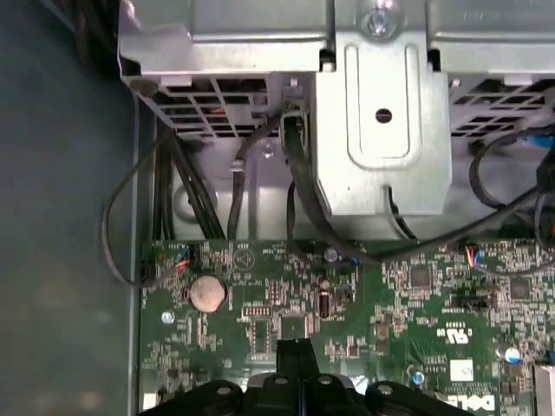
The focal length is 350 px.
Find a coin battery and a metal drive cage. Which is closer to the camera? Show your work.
Coin battery: at (206, 294), depth: about 19.3 cm
Metal drive cage: at (381, 104), depth: about 12.3 cm
Comparison: 12.3 < 19.3
Answer: metal drive cage
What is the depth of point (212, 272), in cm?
20.0
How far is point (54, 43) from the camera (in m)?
0.13
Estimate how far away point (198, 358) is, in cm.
19.7
